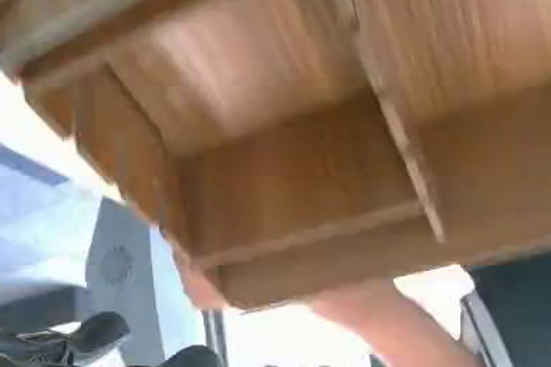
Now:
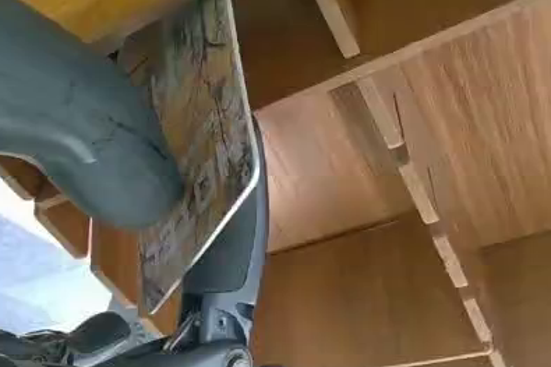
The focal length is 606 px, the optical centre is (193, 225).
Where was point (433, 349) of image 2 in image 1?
[379, 210]
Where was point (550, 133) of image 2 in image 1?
[471, 15]
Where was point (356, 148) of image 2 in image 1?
[306, 41]
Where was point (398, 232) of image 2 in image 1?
[347, 107]
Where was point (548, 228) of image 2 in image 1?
[477, 102]
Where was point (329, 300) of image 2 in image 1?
[291, 180]
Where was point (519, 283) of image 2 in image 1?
[453, 153]
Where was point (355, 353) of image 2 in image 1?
[314, 222]
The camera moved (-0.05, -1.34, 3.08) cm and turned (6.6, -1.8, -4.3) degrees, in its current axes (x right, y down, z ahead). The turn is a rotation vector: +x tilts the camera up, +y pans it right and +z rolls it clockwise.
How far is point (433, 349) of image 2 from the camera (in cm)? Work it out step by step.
Same point in image 1: (379, 210)
Lens distortion: small
With the camera's turn undone = (379, 210) rotated by (-6.6, 1.8, 4.3) degrees = (399, 295)
Parallax in y = 295 - 349 = -54 px
Pixels from centre = 295 - 225 = 70 px
Depth = (focal length * move down - pixels from centre * move ahead) / parallax = (606 * (-1.34) - 70 * 3.08) / (-54) = (-812.04 - 215.6) / (-54) = -1027.64 / (-54) = 19.0 cm
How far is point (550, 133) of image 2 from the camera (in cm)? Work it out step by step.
Same point in image 1: (471, 15)
Lens distortion: small
With the camera's turn undone = (471, 15) rotated by (-6.6, 1.8, 4.3) degrees = (498, 109)
Parallax in x = 498 - 550 = -52 px
Pixels from centre = 498 - 193 = 305 px
Depth = (focal length * move right - pixels from centre * move ahead) / parallax = (606 * (-0.05) - 305 * 3.08) / (-52) = (-30.3 - 939.4) / (-52) = -969.7 / (-52) = 18.6 cm
